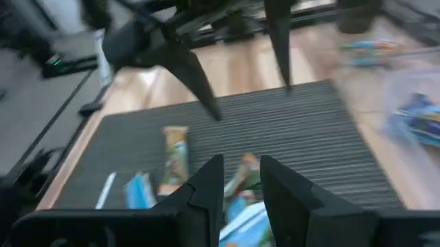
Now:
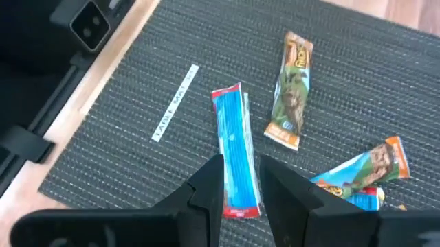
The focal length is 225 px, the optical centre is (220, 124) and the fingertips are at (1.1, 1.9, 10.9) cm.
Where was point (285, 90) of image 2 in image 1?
[170, 161]
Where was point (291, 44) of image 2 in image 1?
[167, 133]
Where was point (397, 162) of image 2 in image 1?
[255, 168]
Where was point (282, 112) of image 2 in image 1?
[168, 174]
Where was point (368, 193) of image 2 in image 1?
[238, 197]
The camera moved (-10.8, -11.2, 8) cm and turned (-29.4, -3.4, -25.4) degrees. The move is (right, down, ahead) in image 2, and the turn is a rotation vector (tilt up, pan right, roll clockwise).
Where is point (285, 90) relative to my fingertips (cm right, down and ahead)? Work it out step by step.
Match in image 1: (170, 161)
Lens distortion: small
Without the rotation = (170, 161) rotated by (29.4, 3.4, 25.4) degrees = (196, 22)
Parallax in x = 196 − 285 = -89 px
Pixels from centre = 196 − 220 = -24 px
Depth = (focal length × move right − pixels from centre × move ahead) / parallax = (225 × (-10.8) − (-24) × 8) / (-89) = (-2430 − (-192)) / (-89) = -2238 / (-89) = 25.1 cm
Right of the camera = (x − centre x) × depth / focal length = (285 − 220) × 25.1 / 225 = 7.3 cm
Down from the camera = (y − centre y) × depth / focal length = (90 − 124) × 25.1 / 225 = -3.8 cm
Offset = (right, down, depth) − fingertips = (7.3, -3.8, 25.1) − (1.1, 1.9, 10.9) = (6.2, -5.7, 14.2) cm
Would the fingertips close on that exact spot? no
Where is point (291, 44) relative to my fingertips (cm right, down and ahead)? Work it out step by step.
Match in image 1: (167, 133)
Lens distortion: small
Without the rotation = (167, 133) rotated by (29.4, 3.4, 25.4) degrees = (203, -12)
Parallax in x = 203 − 291 = -88 px
Pixels from centre = 203 − 220 = -17 px
Depth = (focal length × move right − pixels from centre × move ahead) / parallax = (225 × (-10.8) − (-17) × 8) / (-88) = (-2430 − (-136)) / (-88) = -2294 / (-88) = 26.1 cm
Right of the camera ≈ 8.2 cm
Down from the camera ≈ -9.4 cm
Offset = (right, down, depth) − fingertips = (8.2, -9.4, 26.1) − (1.1, 1.9, 10.9) = (7.1, -11.3, 15.2) cm
Would the fingertips close on that exact spot? no
